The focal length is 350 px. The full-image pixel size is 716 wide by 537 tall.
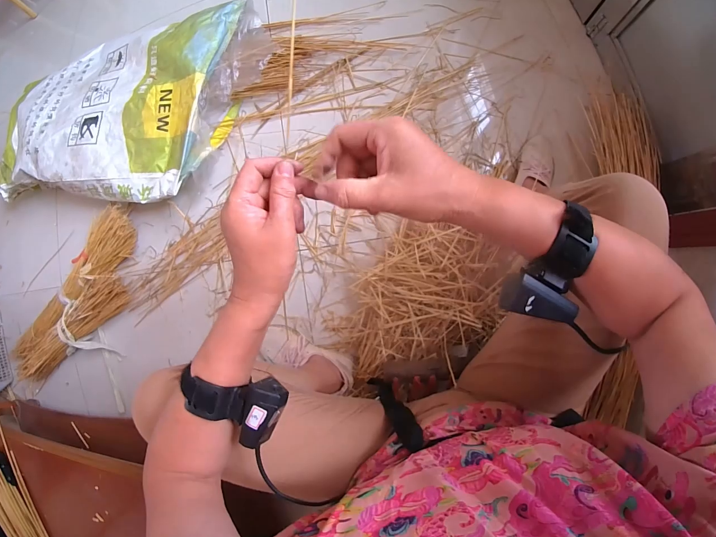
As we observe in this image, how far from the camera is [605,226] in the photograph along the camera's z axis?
0.220 meters

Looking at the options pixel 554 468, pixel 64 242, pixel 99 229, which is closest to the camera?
pixel 554 468

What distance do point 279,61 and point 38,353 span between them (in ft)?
3.580

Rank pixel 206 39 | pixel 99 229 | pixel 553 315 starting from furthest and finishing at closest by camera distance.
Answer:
pixel 99 229, pixel 206 39, pixel 553 315

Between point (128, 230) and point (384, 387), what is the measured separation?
2.201ft

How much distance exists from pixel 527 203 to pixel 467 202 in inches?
1.88

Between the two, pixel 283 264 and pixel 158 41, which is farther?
pixel 158 41

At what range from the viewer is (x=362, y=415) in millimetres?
455

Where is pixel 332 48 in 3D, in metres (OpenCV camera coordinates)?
(-0.043, -0.514, 0.695)

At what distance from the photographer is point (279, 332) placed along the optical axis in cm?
71.0

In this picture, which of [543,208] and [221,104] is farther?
[221,104]

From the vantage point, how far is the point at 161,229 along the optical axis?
2.457ft

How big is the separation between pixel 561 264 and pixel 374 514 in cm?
24.4

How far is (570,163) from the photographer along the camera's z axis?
26.30 inches

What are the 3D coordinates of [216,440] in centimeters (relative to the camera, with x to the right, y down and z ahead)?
(-12.9, 16.8, 28.2)

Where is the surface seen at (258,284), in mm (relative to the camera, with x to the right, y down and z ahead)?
(-79, 13, 269)

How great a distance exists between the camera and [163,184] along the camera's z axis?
2.106 ft

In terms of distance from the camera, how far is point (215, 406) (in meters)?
0.270

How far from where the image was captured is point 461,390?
48.3 cm

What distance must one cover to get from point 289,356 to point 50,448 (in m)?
0.562

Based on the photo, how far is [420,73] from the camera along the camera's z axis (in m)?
0.696

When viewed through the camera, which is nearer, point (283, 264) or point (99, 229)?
point (283, 264)

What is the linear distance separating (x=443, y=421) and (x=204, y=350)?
0.284 meters
